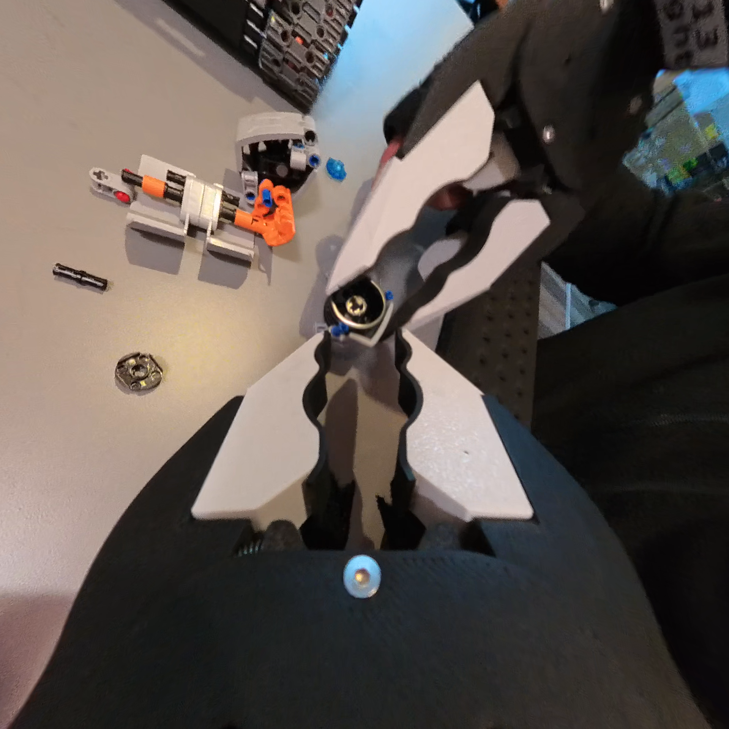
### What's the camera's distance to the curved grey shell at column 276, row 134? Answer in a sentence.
The curved grey shell at column 276, row 134 sits 0.146 meters from the camera.

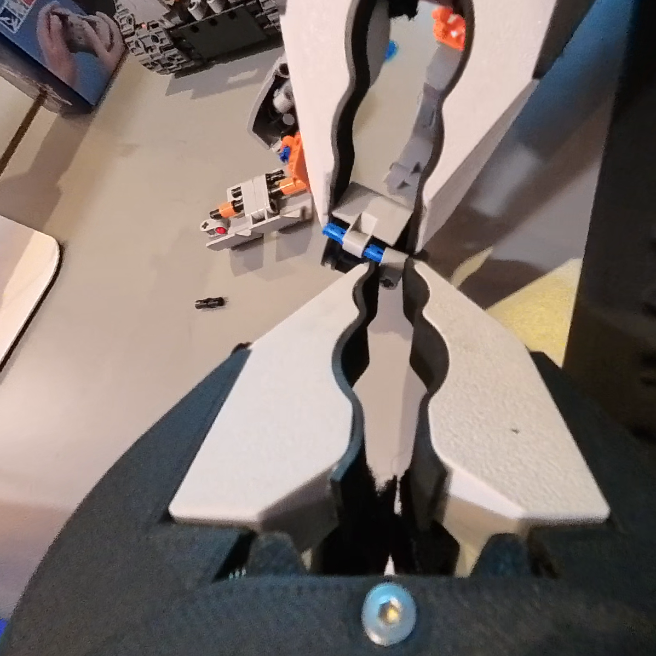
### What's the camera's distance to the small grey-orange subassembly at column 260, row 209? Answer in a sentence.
The small grey-orange subassembly at column 260, row 209 sits 0.239 meters from the camera.

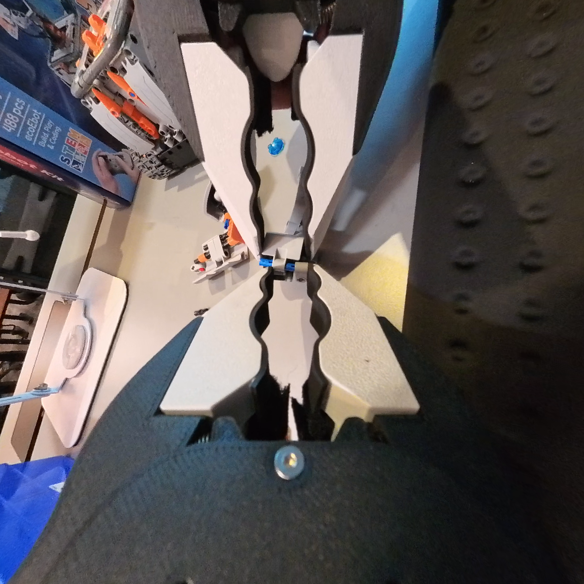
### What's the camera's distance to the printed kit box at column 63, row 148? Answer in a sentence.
The printed kit box at column 63, row 148 sits 0.304 meters from the camera.

